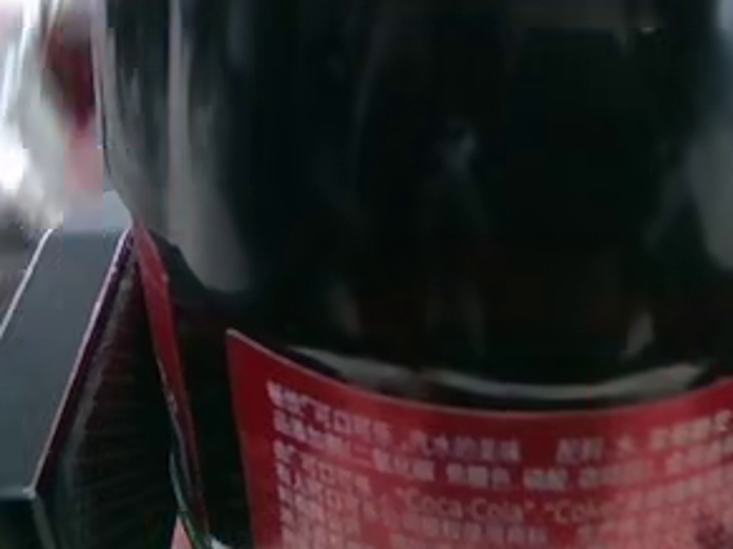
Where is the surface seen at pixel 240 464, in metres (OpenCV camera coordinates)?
(-0.008, 0.012, 0.063)

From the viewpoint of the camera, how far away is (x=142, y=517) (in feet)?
0.230

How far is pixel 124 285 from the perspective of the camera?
0.069m

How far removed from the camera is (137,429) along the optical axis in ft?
0.224

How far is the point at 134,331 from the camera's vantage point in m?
0.068

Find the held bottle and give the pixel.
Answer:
[520, 175]

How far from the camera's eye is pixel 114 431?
0.065 m

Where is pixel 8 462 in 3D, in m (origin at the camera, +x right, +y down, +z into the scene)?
(-0.021, 0.011, 0.058)

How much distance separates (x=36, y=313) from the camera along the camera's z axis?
67mm

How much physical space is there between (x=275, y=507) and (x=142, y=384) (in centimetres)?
1.3

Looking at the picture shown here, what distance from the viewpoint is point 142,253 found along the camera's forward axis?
63mm

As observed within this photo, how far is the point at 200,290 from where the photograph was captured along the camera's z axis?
0.058 m
